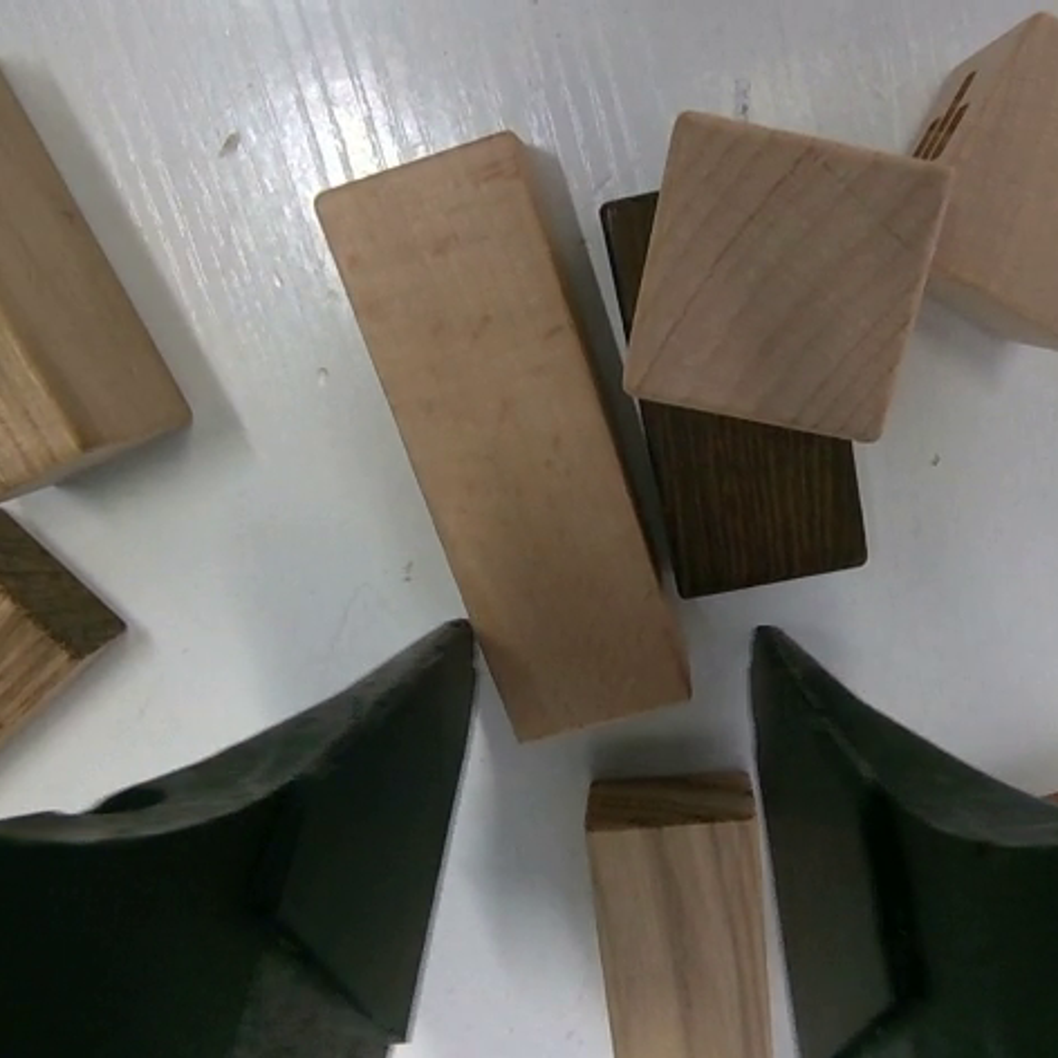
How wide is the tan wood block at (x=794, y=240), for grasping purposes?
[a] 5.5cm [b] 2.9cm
b
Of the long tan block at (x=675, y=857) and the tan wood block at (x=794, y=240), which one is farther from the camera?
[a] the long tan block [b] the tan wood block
a
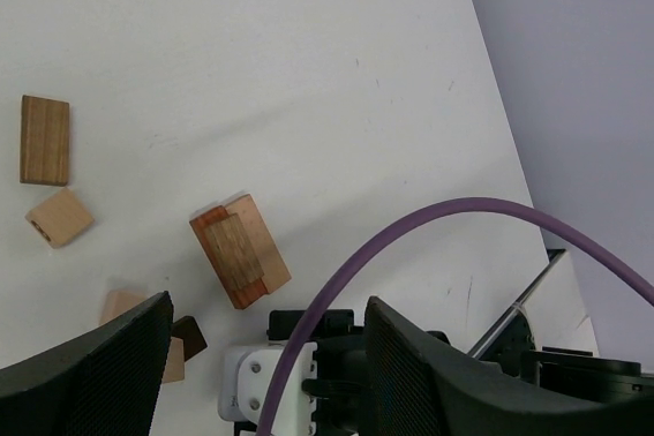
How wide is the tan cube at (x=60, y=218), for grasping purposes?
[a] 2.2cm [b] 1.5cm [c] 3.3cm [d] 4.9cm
c
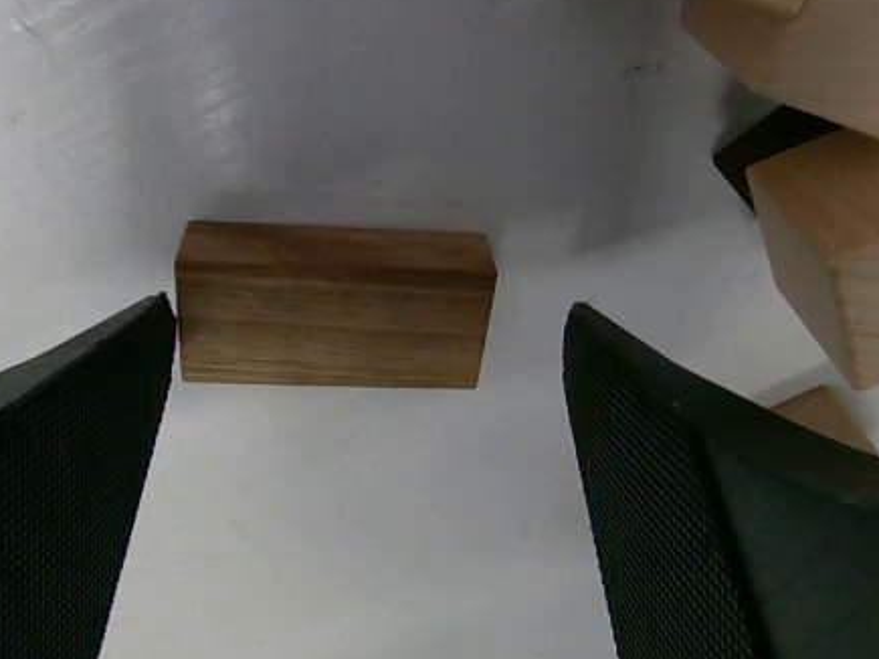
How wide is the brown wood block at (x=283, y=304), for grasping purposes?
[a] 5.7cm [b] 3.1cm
b
